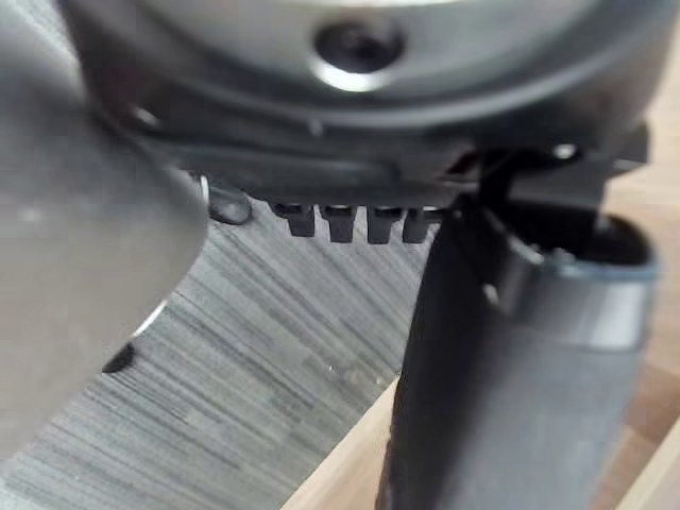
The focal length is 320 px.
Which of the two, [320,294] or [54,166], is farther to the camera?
[320,294]

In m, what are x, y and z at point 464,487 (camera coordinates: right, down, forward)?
(0.020, 0.038, 0.057)

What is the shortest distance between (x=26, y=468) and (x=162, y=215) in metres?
0.771

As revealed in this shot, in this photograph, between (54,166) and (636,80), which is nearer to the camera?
(636,80)

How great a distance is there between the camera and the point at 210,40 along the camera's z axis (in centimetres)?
4.0

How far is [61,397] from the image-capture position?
0.068 meters

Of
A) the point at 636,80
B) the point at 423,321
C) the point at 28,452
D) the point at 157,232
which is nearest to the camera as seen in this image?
the point at 636,80

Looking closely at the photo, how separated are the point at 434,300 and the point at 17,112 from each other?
10.3cm

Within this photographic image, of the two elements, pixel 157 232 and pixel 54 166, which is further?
pixel 157 232

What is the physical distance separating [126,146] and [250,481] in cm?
82.4

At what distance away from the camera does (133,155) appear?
0.294 feet

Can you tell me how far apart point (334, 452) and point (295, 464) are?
9.3cm

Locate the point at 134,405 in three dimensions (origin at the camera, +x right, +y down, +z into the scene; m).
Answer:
(-0.404, 0.243, 0.582)

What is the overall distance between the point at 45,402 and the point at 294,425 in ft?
2.399

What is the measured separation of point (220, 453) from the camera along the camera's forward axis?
671mm

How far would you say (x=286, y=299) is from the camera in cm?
63.6

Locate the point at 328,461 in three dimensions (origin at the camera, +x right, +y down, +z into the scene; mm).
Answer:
(-59, 450, 757)

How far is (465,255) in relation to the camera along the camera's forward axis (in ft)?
0.182

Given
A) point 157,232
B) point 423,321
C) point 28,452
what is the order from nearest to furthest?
point 423,321
point 157,232
point 28,452

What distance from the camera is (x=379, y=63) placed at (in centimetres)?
4.3

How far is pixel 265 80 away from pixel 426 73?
0.022 meters

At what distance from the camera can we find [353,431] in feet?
2.513

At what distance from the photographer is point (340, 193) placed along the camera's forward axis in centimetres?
7.2
